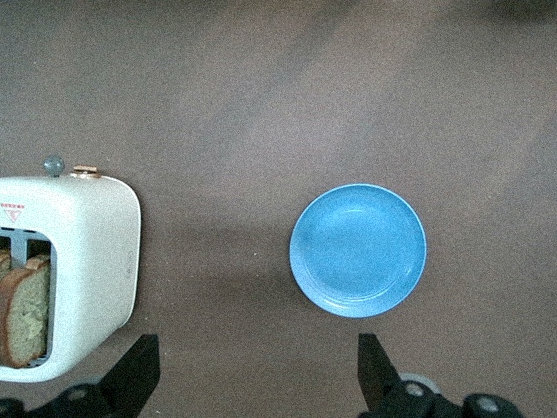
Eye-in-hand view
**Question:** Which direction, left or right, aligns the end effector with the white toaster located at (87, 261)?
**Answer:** Left

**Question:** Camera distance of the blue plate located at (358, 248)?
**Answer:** ~50.9 centimeters

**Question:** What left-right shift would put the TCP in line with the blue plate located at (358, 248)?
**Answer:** Right 12.5 centimeters

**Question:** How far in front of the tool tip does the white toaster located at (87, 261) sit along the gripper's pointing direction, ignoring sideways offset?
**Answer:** ~20.0 centimeters

